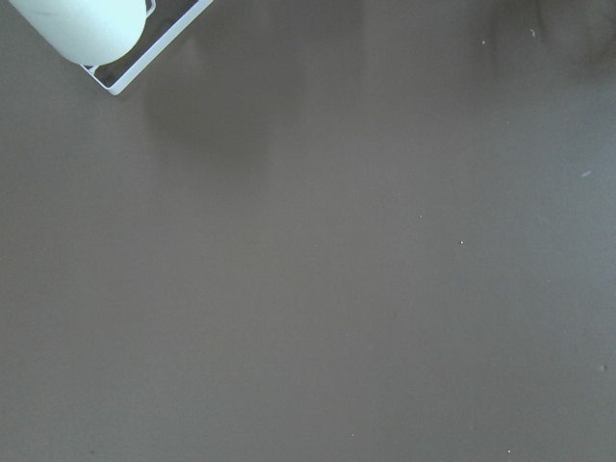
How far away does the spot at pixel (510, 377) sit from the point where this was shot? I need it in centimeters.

38.3cm

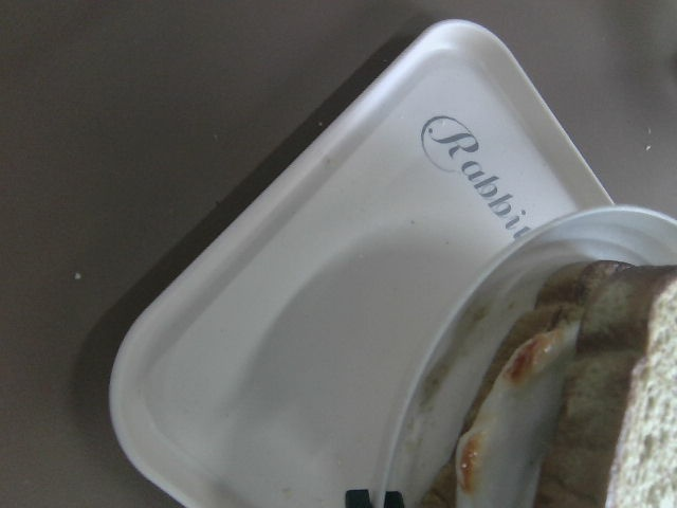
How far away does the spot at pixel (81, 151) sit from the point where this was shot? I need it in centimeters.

15.5cm

